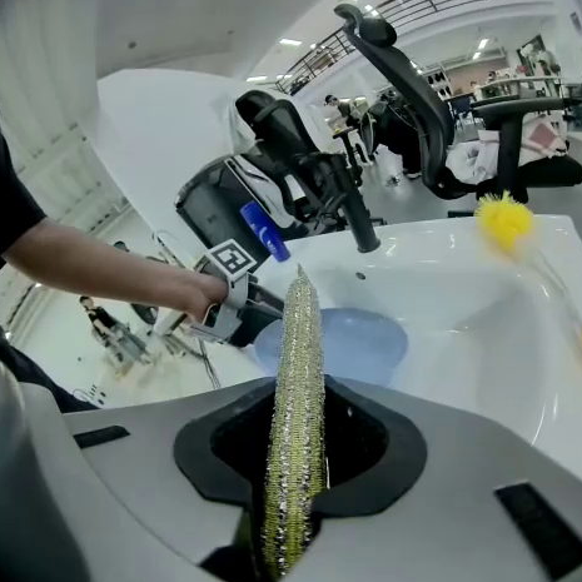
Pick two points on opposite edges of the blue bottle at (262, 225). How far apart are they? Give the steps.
Real size ~ 17.8 cm
Edges: (246, 204), (286, 258)
Size in the image = sqrt((286 - 246)**2 + (258 - 204)**2) = 67 px
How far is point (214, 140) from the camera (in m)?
1.65
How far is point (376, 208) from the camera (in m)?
1.66
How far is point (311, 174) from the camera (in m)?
1.07
